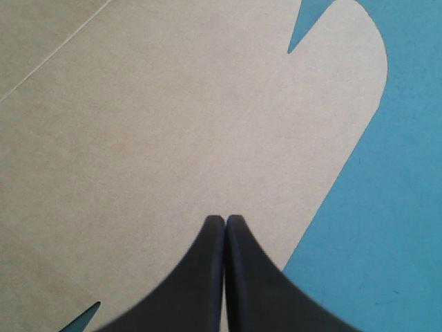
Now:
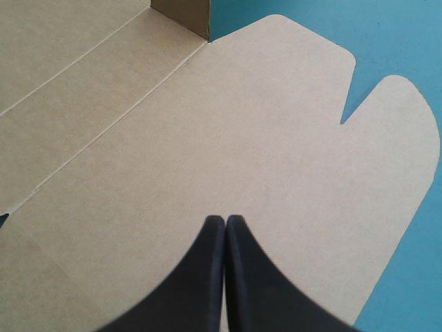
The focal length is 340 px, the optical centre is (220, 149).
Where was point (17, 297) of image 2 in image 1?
out of view
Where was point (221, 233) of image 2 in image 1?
on the gripper
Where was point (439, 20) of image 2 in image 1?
out of view
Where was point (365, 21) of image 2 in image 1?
out of view
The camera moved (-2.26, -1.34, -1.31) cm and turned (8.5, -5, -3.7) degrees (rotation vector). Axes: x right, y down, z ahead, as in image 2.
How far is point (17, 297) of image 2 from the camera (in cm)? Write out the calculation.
Match in image 1: out of view, so can't triangulate
Estimated depth ≈ 26.7 cm
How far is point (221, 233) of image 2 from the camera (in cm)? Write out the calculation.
Match in image 1: it moves with the camera, so can't triangulate
Estimated depth ≈ 10.3 cm
